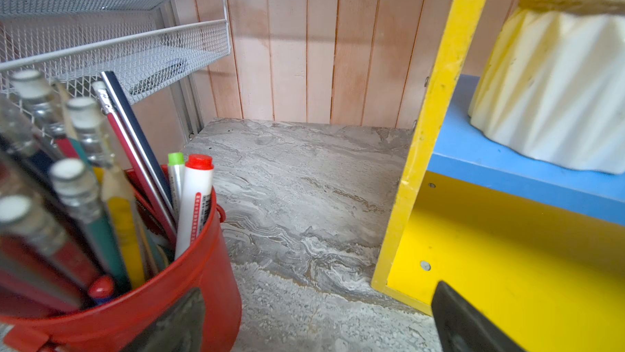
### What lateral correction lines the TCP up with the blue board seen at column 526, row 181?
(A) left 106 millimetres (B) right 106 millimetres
B

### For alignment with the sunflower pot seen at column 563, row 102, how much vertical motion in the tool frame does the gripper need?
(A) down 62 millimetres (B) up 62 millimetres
B

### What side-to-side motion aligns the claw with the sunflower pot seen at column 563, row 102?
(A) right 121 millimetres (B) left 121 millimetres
A

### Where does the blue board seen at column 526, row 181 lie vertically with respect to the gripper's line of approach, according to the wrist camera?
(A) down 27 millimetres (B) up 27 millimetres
B

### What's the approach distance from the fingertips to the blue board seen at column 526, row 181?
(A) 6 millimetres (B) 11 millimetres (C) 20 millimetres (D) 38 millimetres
D

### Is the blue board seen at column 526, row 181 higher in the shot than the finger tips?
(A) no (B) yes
B

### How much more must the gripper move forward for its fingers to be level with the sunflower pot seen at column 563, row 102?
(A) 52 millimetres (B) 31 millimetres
A

